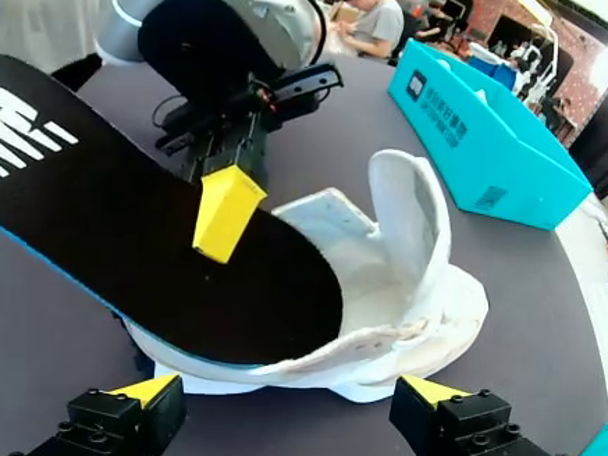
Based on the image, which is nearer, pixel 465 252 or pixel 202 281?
pixel 202 281

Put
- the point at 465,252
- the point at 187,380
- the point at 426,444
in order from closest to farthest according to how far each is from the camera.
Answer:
the point at 426,444
the point at 187,380
the point at 465,252

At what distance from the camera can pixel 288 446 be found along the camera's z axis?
167mm

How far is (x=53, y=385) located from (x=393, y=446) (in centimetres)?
28.4

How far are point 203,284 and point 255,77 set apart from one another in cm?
12.0

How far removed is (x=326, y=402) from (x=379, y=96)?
0.571 meters

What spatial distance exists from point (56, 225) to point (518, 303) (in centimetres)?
44.5

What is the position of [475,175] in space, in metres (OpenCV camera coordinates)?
(0.236, -0.080, 0.354)

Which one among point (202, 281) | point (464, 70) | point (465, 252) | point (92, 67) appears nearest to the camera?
point (202, 281)

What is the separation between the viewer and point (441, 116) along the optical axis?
1.373 ft

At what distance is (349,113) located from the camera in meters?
0.475

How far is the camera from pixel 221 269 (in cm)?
13.1

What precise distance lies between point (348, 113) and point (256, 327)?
1.422ft

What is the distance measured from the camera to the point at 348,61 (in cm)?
68.1

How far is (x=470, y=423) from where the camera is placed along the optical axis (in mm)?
56

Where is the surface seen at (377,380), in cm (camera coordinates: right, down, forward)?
(5.2, 10.2, 17.6)

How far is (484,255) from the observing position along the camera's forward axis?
0.339 m

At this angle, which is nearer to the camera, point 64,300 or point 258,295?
point 258,295

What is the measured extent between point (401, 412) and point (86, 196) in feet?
0.478

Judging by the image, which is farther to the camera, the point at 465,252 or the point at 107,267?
the point at 465,252

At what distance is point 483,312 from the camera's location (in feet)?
0.709

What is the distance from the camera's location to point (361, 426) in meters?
0.186

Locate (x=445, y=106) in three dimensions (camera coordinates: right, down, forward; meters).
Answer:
(0.226, -0.203, 0.405)
